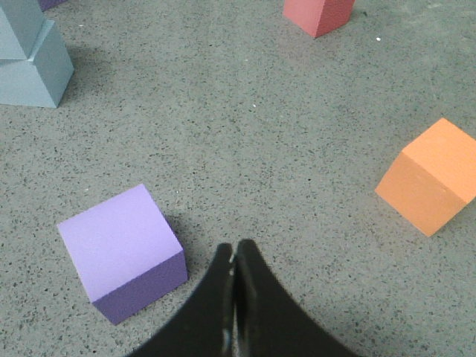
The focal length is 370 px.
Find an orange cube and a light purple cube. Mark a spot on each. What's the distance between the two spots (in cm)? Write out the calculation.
Orange cube: pixel (431, 178), depth ≈ 28.1 cm
Light purple cube: pixel (123, 252), depth ≈ 23.3 cm
Difference in the image plane ≈ 22.5 cm
Depth difference = 28.1 - 23.3 = 4.8 cm
Total distance = √(difference in the image plane² + depth difference²) = √(22.5² + 4.8²) = 23.0 cm
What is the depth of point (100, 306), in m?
0.22
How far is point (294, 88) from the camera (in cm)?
41.1
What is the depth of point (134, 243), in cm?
23.6
